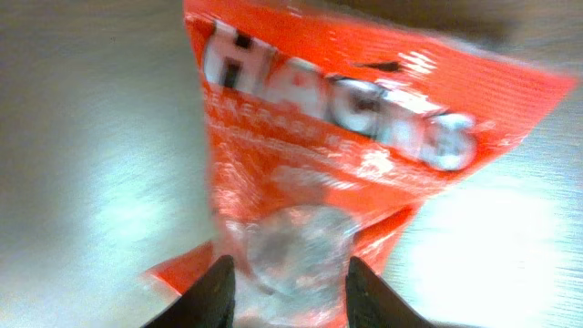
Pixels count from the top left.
- Going 6cm along the direction the fingers point: short of the packet still? Answer yes or no.
- No
- How far do the fingertips need to slide left or right to match up with the packet?
- 2.4cm to the right
- vertical gripper-frame offset to the packet?
- 4.4cm up
